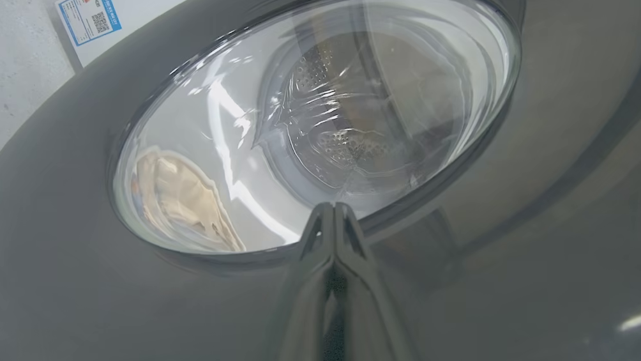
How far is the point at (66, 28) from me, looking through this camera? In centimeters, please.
The camera is 52.0 cm from the point at (66, 28).

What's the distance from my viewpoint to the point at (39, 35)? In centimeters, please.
About 49.3 cm from the camera.

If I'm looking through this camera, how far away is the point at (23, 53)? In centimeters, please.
Maybe 47.1 cm.

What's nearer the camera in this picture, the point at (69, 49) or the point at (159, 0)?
The nearer one is the point at (159, 0).

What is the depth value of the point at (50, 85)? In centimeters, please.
It's roughly 50.2 cm from the lens.

